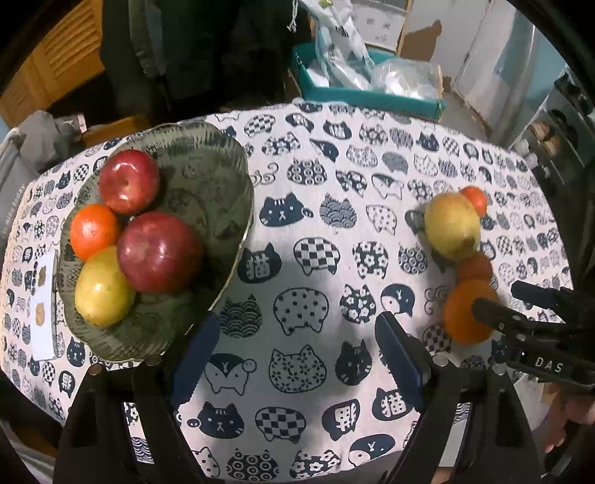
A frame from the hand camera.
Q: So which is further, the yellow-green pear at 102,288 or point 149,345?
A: point 149,345
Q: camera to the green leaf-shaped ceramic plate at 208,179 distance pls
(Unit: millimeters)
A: 229 mm
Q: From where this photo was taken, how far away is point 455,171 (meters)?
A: 0.274 m
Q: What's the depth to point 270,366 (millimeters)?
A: 154 mm
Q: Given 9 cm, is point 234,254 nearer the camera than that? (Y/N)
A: N
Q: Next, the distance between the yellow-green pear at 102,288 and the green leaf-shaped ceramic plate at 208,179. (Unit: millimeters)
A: 157 mm
